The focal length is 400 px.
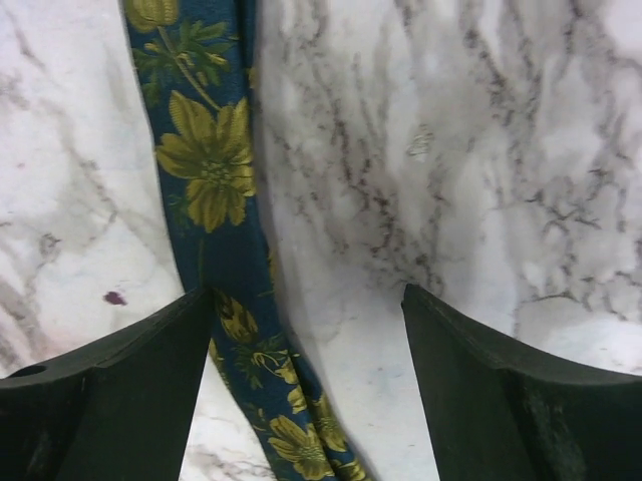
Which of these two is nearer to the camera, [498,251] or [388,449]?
[498,251]

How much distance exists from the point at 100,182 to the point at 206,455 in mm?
158

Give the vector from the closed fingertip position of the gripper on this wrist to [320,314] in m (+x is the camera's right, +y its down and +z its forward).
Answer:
(0.005, 0.010, 0.012)

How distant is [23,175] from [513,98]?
0.174 m

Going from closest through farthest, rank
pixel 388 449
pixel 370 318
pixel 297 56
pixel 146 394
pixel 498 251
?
pixel 146 394, pixel 297 56, pixel 498 251, pixel 370 318, pixel 388 449

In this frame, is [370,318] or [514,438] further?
[370,318]

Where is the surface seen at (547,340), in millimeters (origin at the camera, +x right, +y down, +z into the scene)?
(88, 39, 154)

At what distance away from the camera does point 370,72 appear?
11.7cm

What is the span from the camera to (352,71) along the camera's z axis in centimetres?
11.7

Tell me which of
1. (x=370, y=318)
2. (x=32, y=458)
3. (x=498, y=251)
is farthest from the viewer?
(x=370, y=318)

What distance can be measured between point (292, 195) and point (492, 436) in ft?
0.309

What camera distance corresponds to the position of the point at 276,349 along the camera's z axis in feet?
0.488

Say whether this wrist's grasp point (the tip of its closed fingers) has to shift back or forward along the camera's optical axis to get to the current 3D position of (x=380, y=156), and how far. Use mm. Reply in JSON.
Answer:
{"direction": "back", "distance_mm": 21}

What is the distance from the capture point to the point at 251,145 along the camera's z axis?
132 millimetres

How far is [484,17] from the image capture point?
10.7 cm

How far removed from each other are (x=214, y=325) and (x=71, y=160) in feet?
0.261

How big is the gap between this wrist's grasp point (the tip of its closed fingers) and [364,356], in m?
0.042

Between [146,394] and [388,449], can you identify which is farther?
[388,449]

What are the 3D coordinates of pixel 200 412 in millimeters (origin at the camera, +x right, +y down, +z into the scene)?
(-63, 87, 199)

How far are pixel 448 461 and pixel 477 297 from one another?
0.066 meters

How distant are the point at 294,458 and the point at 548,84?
0.579 ft

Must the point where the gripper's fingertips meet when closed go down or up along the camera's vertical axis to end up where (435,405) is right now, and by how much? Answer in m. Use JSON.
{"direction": "down", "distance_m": 0.026}

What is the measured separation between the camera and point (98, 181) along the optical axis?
0.145 metres

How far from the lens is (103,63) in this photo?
0.410 ft

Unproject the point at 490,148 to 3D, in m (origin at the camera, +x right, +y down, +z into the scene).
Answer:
(0.052, -0.029, 0.123)

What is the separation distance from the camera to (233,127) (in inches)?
4.60

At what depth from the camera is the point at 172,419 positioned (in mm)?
108
